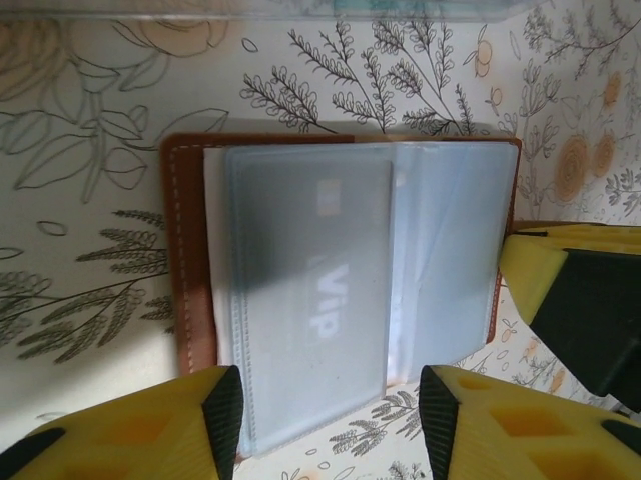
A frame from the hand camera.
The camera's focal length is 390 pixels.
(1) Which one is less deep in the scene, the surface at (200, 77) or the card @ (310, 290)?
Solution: the surface at (200, 77)
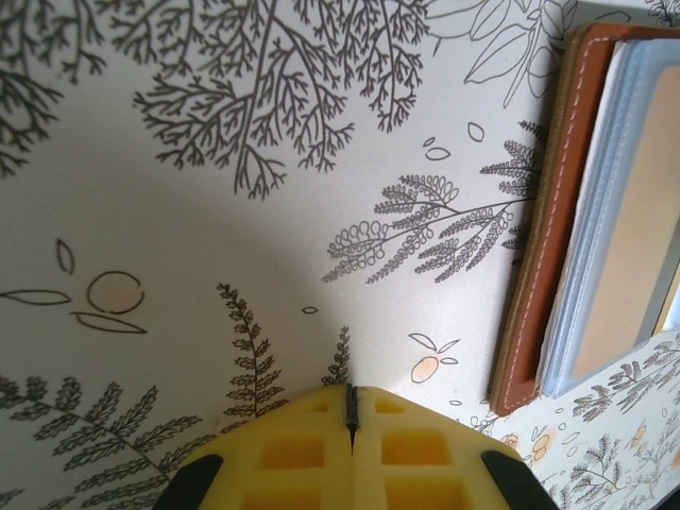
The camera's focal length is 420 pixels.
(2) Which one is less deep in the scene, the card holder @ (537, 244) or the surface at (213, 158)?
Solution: the surface at (213, 158)
